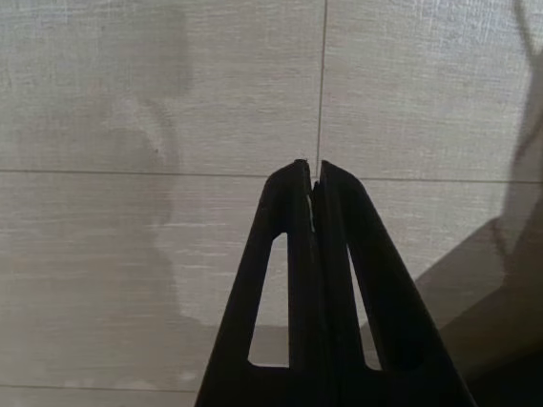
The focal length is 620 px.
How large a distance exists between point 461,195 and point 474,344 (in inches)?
5.26

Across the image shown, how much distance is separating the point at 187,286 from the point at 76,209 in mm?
104

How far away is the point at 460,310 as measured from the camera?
0.495 metres

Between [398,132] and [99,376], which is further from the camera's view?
[99,376]

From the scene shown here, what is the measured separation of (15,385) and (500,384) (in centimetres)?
40.4

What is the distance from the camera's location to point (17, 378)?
52.2cm

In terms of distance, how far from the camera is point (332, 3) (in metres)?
0.407

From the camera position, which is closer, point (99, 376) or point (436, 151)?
point (436, 151)

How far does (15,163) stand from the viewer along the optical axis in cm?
44.8

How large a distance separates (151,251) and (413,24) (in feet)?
0.822

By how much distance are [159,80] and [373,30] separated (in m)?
0.148

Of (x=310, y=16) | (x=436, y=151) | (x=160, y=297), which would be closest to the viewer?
(x=310, y=16)

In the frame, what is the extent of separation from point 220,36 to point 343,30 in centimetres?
8.1

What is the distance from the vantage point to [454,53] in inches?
16.51

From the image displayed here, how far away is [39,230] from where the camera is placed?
1.539ft

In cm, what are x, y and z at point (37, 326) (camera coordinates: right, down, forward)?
(-19.2, 10.1, 50.2)

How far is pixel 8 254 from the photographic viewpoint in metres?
0.477

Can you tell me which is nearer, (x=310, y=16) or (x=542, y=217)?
(x=310, y=16)

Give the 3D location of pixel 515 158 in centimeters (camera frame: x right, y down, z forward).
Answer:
(17.5, -3.3, 44.7)

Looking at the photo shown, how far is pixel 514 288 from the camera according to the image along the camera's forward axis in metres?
0.488

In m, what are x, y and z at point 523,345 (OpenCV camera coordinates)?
(0.206, 0.116, 0.509)

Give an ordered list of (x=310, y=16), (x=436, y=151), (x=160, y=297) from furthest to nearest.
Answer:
1. (x=160, y=297)
2. (x=436, y=151)
3. (x=310, y=16)

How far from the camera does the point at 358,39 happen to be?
41.5 centimetres
